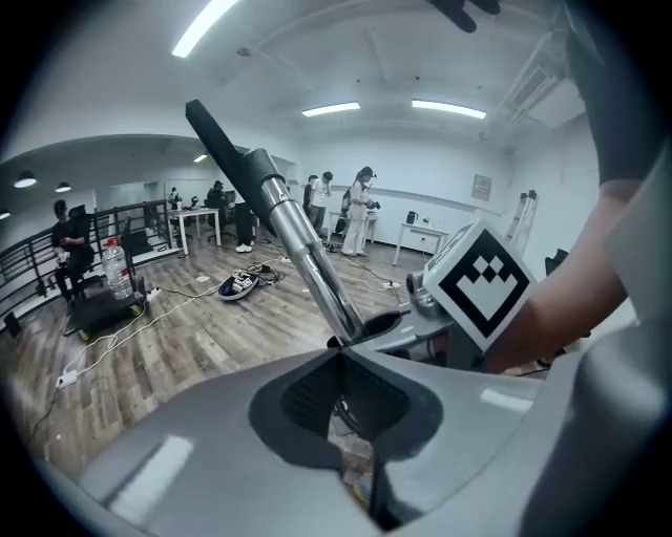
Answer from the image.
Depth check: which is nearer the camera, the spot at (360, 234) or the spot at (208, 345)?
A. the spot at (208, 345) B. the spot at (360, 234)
A. the spot at (208, 345)
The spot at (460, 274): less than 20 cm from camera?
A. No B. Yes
B. Yes
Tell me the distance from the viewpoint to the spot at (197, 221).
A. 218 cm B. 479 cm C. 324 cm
C. 324 cm
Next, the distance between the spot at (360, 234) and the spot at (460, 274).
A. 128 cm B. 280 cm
B. 280 cm
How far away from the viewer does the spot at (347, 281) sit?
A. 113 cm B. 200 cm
B. 200 cm
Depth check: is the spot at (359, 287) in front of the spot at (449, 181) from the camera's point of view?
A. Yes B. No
A. Yes
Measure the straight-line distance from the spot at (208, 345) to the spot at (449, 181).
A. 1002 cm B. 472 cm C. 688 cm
B. 472 cm
